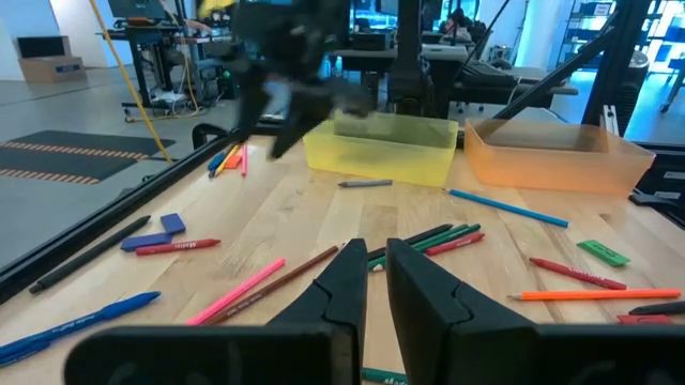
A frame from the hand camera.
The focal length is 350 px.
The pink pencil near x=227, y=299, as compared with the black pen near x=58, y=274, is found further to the right in the image.
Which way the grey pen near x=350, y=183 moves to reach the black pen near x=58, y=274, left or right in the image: left.
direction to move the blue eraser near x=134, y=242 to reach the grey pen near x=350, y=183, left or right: right
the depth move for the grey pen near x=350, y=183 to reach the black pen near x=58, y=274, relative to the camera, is closer
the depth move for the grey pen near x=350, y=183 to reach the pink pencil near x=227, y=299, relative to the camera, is closer
